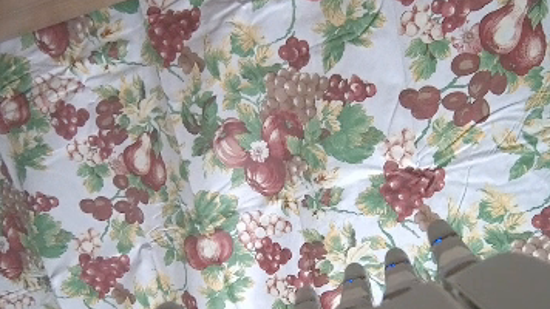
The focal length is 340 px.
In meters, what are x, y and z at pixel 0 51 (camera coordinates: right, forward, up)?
(-0.445, 0.615, 0.148)

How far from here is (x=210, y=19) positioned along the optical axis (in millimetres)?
526

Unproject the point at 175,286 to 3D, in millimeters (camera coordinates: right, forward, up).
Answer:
(-177, 596, -217)

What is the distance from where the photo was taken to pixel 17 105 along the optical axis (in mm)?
618

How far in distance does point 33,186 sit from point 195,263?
1.032ft

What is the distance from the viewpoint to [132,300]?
2.058ft

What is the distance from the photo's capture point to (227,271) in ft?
1.798

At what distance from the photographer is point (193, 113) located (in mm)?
532

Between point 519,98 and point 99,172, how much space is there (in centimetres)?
65.3

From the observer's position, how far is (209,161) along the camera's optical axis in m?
0.528

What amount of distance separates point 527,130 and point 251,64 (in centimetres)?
38.7

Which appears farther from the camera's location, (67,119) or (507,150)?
(67,119)

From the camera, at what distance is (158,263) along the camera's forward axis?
611mm

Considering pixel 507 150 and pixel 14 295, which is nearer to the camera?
pixel 507 150

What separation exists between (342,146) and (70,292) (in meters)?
0.549

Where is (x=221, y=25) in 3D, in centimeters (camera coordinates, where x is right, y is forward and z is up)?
(-7.4, 52.0, 16.2)

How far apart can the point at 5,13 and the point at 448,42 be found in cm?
59.9

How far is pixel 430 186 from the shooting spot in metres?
0.475

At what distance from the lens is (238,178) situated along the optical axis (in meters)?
0.536

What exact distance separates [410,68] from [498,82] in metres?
0.115
